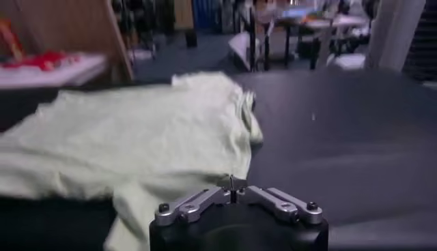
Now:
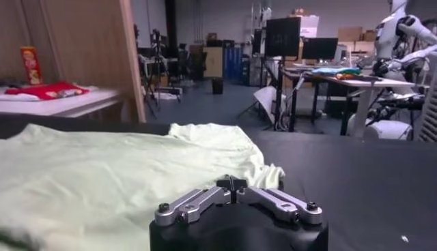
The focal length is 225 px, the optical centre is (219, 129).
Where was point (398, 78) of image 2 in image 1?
[359, 13]
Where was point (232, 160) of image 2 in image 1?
[221, 95]
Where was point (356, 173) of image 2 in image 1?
[298, 92]
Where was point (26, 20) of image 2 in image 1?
out of view
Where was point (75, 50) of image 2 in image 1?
[48, 17]
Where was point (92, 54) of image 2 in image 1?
[67, 21]
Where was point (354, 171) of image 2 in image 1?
[298, 91]
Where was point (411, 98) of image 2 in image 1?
[361, 34]
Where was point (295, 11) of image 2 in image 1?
out of view
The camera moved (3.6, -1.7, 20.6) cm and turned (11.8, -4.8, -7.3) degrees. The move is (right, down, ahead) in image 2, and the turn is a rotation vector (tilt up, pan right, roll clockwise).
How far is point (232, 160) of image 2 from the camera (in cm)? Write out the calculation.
In image 1: (221, 95)
Lens distortion: small
Without the rotation = (221, 95) rotated by (-11.8, 4.8, 7.3) degrees = (241, 143)
Disparity in y = 143 - 160 = -17 px
Pixels from centre = 143 - 129 = 14 px
Depth = (focal length * move down - pixels from centre * move ahead) / disparity = (225 * (-1.7) - 14 * 20.6) / (-17) = (-382.5 - 288.4) / (-17) = -670.9 / (-17) = 39.5 cm
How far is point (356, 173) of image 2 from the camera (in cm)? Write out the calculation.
In image 1: (298, 92)
Lens distortion: small
Without the rotation = (298, 92) rotated by (-11.8, 4.8, 7.3) degrees = (320, 150)
Disparity in x = 320 - 356 = -36 px
Pixels from centre = 320 - 219 = 101 px
Depth = (focal length * move right - pixels from centre * move ahead) / disparity = (225 * 3.6 - 101 * 20.6) / (-36) = (810 - 2080.6) / (-36) = -1270.6 / (-36) = 35.3 cm
